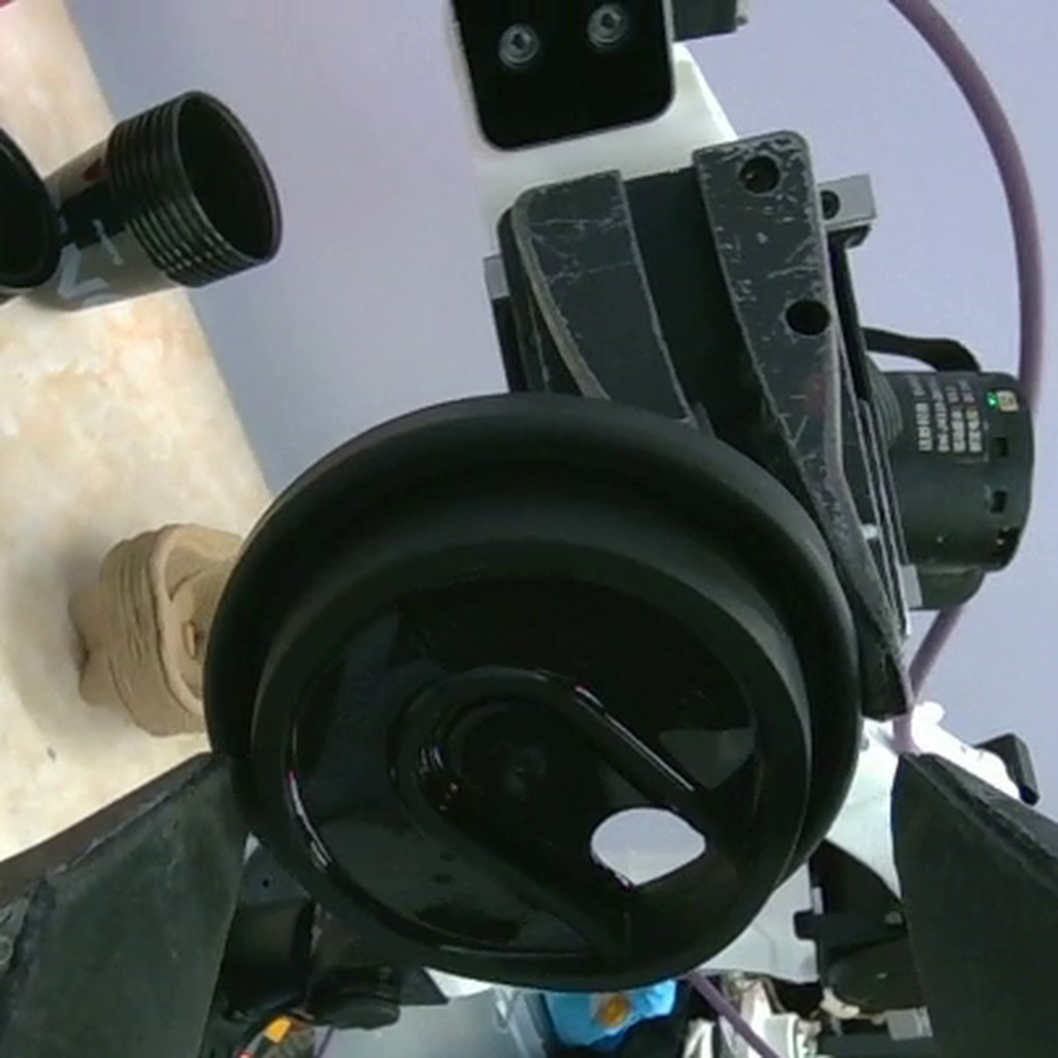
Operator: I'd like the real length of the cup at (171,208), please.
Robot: About 0.114 m
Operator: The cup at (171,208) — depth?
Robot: About 0.561 m
